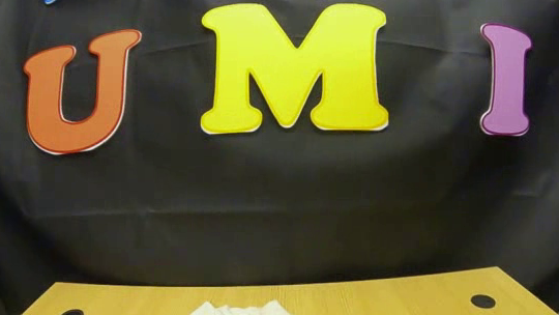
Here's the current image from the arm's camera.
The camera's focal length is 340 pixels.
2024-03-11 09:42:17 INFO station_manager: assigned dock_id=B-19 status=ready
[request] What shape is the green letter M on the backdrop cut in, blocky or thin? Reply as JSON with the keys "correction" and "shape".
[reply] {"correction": "The letter M is yellow, not green", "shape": "blocky"}
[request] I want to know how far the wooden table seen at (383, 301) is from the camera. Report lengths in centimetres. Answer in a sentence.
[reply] The distance from the camera to the wooden table seen at (383, 301) is 52.5 cm.
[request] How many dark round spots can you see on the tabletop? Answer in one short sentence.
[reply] There are two dark round spots on the tabletop.
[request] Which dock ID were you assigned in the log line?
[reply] Dock B-19
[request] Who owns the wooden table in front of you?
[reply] Can't tell from the photo.
